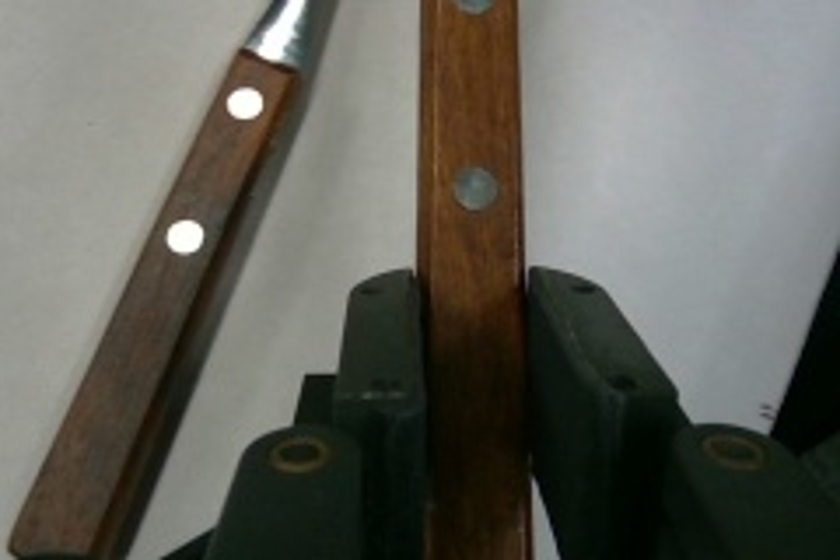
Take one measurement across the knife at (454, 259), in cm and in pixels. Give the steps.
Physical span ≈ 1.2 cm
Edges: (418, 259), (523, 259)
Apparent span = 523 - 418 = 105 px
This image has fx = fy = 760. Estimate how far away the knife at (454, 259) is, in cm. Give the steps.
Distance = focal length * physical span / apparent span = 760 * 1.2 / 105 = 8.7 cm
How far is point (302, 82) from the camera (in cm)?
14.8
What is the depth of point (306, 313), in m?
0.145
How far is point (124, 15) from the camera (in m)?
0.150
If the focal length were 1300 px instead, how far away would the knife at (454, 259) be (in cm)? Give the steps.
Distance = focal length * physical span / apparent span = 1300 * 1.2 / 105 = 14.9 cm
